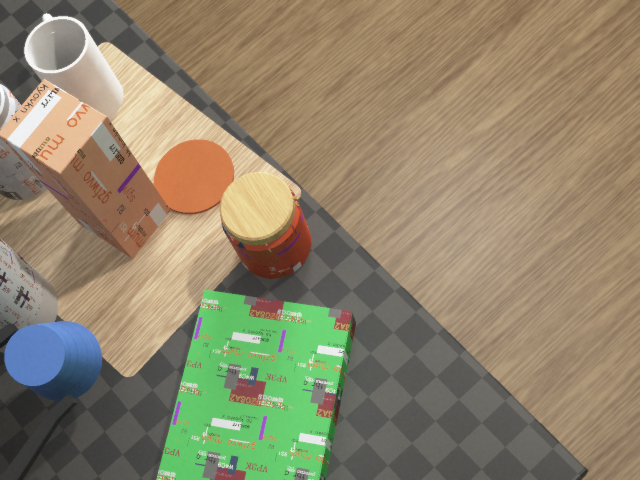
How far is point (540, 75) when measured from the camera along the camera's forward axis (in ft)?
6.912

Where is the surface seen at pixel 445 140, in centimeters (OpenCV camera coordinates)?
(26.1, -20.7, 208.0)

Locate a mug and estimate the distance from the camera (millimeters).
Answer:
[83, 74], 1019 millimeters

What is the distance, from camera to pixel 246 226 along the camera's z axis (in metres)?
0.913

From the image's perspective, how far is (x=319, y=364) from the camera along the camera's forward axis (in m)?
0.922

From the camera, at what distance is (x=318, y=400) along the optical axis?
0.909 meters

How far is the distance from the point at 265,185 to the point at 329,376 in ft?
0.608

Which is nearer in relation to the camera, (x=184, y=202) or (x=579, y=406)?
(x=184, y=202)

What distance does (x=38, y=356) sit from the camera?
32.69 inches

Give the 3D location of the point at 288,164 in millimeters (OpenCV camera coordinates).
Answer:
(-66, -159, 2111)

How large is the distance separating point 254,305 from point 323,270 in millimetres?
84

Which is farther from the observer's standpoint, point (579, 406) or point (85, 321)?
point (579, 406)

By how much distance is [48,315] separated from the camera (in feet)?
3.279

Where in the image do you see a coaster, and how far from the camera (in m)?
[194,176], 1.052 m

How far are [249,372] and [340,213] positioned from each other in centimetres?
114.1

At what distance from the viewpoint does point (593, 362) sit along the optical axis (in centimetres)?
186.0

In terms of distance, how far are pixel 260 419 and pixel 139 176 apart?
258mm

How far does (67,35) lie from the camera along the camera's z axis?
41.38 inches
